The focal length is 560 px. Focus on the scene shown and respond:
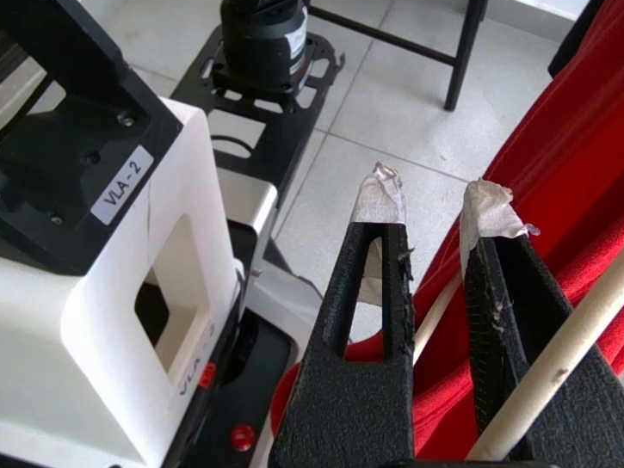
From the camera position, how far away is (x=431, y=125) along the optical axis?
4.264ft

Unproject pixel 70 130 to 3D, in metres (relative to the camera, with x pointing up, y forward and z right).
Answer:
(0.048, 0.269, -0.108)

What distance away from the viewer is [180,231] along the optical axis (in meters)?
0.361

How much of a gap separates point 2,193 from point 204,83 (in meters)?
0.439

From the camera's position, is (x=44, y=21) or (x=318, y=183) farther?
(x=318, y=183)

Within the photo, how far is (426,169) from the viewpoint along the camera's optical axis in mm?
1227

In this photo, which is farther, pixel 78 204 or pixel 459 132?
pixel 459 132

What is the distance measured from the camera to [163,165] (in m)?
0.286

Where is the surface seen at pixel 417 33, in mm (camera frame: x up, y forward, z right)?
(544, 1472, 292)

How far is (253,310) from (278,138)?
10.05 inches

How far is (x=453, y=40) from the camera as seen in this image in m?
1.468

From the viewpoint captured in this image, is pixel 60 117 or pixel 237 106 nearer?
pixel 60 117

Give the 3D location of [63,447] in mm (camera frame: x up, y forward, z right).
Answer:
(-152, 426, -174)

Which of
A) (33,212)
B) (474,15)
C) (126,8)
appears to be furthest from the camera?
(126,8)

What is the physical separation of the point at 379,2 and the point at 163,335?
133.6 centimetres

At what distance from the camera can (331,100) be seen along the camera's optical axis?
1328 millimetres

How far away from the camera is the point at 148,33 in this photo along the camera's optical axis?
142.3 cm

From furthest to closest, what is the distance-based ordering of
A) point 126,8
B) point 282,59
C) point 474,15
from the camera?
1. point 126,8
2. point 474,15
3. point 282,59

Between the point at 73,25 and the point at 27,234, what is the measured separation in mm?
89

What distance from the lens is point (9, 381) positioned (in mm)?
330

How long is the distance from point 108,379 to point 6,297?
7.9 centimetres

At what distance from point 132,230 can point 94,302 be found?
0.037m

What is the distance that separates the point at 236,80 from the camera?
2.042ft
